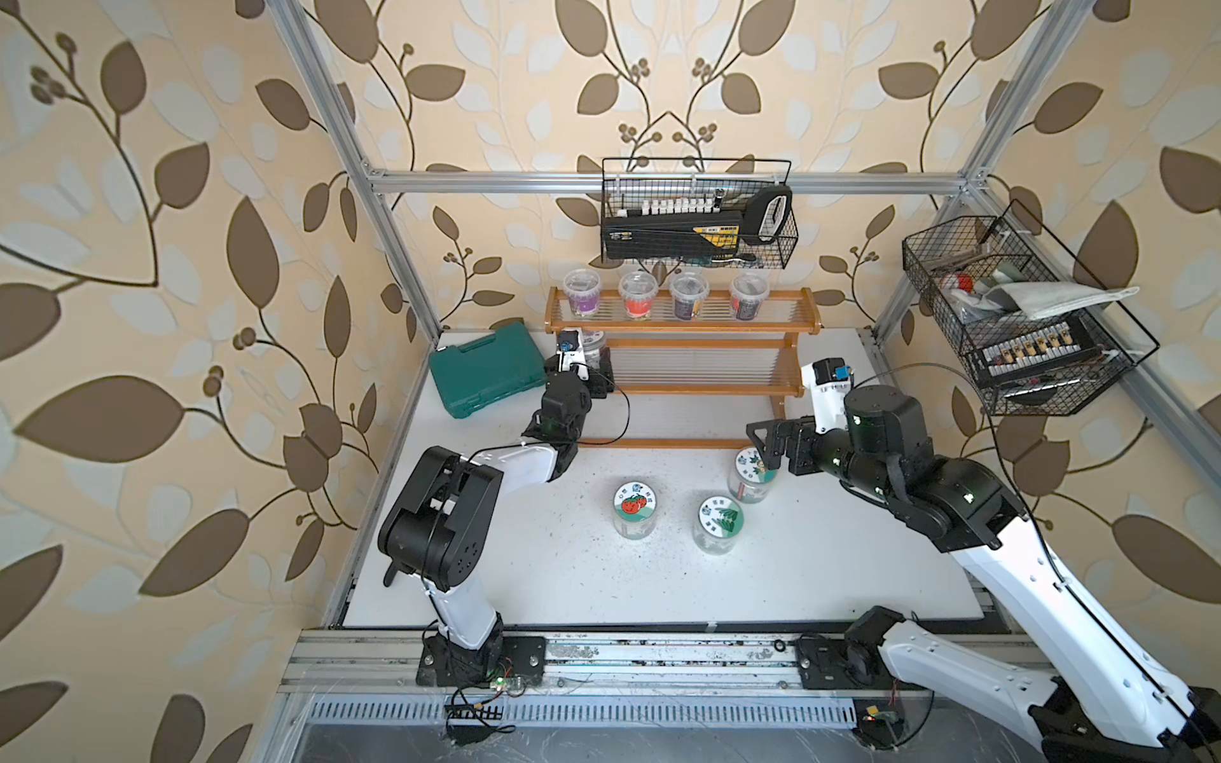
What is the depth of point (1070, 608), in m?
0.399
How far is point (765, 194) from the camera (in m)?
0.839
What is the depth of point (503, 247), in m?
1.069
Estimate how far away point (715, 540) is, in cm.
82.0
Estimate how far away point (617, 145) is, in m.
0.892
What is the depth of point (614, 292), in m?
0.819
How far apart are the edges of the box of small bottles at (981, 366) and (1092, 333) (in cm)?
13.2
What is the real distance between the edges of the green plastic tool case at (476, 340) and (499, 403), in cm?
18.9
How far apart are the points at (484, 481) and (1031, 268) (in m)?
0.899
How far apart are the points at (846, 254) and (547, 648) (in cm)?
101.9
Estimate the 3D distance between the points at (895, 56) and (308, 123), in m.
0.999
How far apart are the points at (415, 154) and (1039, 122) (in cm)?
112.1
